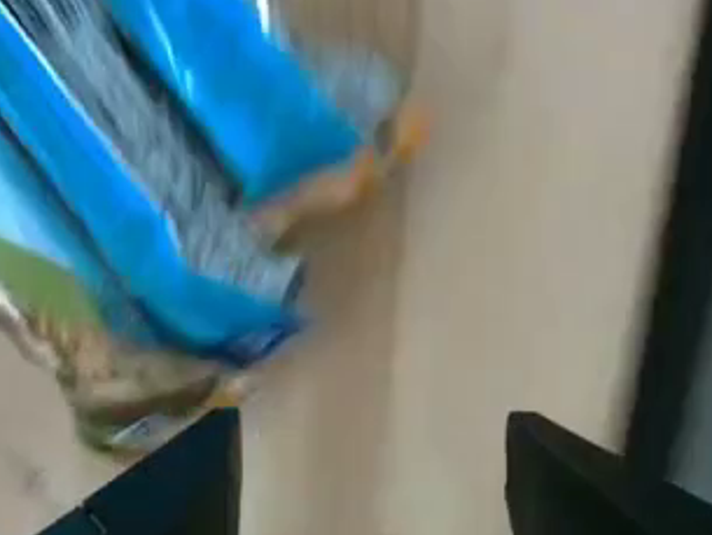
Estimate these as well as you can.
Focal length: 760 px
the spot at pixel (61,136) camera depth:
5.4 inches
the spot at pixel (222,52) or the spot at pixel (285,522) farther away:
the spot at pixel (285,522)
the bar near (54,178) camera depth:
5.5 inches
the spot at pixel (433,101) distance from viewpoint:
7.0 inches
